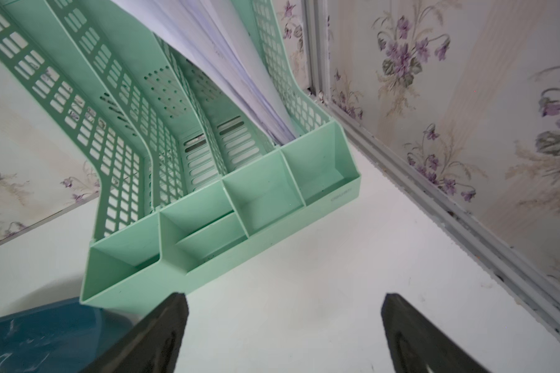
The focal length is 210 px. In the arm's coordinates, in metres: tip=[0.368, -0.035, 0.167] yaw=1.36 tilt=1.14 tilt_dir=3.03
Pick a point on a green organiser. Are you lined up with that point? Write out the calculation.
Green organiser: pixel (264, 193)
Where the gripper would land if it went straight down: (312, 337)
Error right in the picture ~ -0.052 m
Error up in the picture ~ 0.163 m
Picture right, in the arm's axes = (cos(yaw), sin(yaw)) = (cos(1.36), sin(1.36)) = (0.209, 0.978)
Picture up, in the arm's axes = (-sin(yaw), cos(yaw)) = (-0.978, 0.209)
Move = error right * picture right + error up * picture up = -0.052 * (0.209, 0.978) + 0.163 * (-0.978, 0.209) = (-0.170, -0.017) m
Goal = tip + move = (0.368, -0.035) + (-0.170, -0.017) = (0.198, -0.052) m
Distance to move = sqrt((-0.170)**2 + (-0.017)**2) = 0.171 m
Lined up (within 0.02 m)? 0.171 >= 0.02, so no
